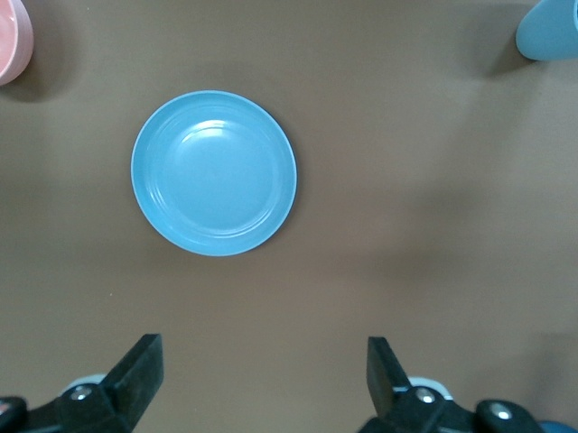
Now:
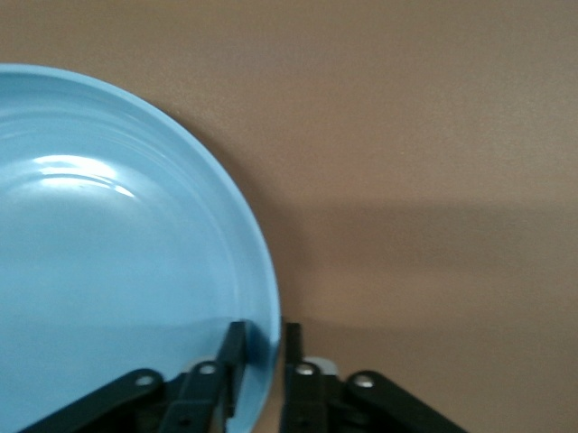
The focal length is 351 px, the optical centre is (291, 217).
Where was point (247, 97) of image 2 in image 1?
[284, 98]
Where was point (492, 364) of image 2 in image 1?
[377, 199]
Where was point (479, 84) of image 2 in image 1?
[370, 92]
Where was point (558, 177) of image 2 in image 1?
[400, 127]
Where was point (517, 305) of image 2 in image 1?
[386, 176]
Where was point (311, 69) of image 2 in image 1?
[308, 87]
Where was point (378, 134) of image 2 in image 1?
[333, 111]
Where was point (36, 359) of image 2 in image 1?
[205, 198]
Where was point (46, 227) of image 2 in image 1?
[210, 147]
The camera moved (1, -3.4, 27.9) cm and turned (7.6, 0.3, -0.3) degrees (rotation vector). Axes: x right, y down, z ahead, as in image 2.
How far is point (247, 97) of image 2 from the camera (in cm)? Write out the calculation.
Match in image 1: (284, 98)
Lens distortion: small
Corrected for the turn = (284, 98) rotated by (-7.6, -0.3, 0.3) degrees = (283, 148)
Disparity in y = 148 - 97 = 51 px
Pixels from centre = 148 - 217 = -69 px
Depth = (focal length * move down - pixels from centre * move ahead) / disparity = (351 * (-3.4) - (-69) * 27.9) / 51 = (-1193.4 - (-1925.1)) / 51 = 731.7 / 51 = 14.3 cm
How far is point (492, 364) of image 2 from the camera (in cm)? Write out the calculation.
Match in image 1: (377, 199)
Lens distortion: small
Corrected for the turn = (377, 199) rotated by (-7.6, -0.3, 0.3) degrees = (375, 246)
Disparity in y = 246 - 364 = -118 px
Pixels from centre = 246 - 217 = 29 px
Depth = (focal length * move down - pixels from centre * move ahead) / disparity = (351 * (-3.4) - 29 * 27.9) / (-118) = (-1193.4 - 809.1) / (-118) = -2002.5 / (-118) = 17.0 cm
